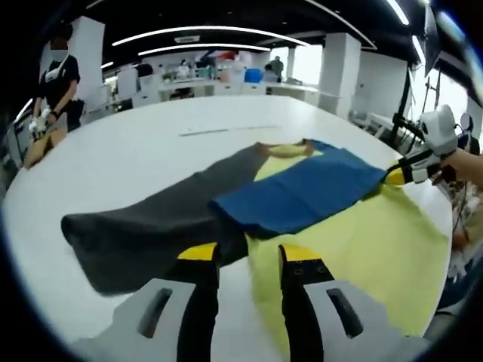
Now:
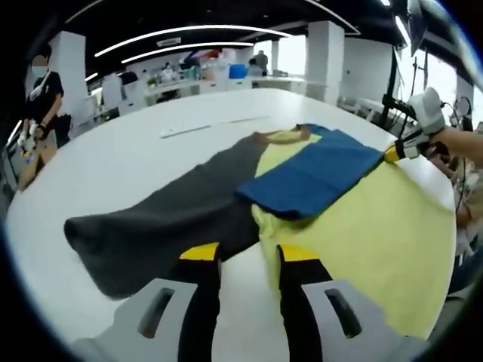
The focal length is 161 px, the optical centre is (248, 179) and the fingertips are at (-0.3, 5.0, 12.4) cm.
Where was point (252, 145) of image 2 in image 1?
[254, 155]
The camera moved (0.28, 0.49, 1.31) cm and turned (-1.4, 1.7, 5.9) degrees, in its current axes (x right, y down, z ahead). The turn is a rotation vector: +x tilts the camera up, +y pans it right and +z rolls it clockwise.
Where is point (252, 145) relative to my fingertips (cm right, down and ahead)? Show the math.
Match in image 1: (254, 155)
Lens distortion: small
Without the rotation = (254, 155) rotated by (1.4, -1.7, -5.9) degrees = (247, 151)
Parallax in y = 151 − 145 = 6 px, too small to triangulate
Depth ≈ 27.8 cm
Right of the camera ≈ 0.8 cm
Down from the camera ≈ -6.0 cm
From the fingertips = (right, down, depth) − fingertips = (0.8, -6.0, 27.8) − (-0.3, 5.0, 12.4) = (1.1, -11.0, 15.4) cm
Would closing now pinch that exact spot? no
